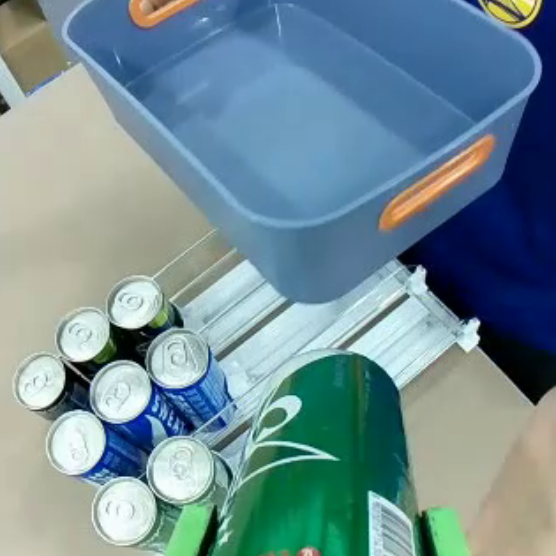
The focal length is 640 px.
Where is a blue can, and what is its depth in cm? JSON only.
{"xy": [184, 368], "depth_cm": 49.5}
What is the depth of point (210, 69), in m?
0.450
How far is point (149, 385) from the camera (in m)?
0.487
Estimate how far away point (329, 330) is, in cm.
64.3
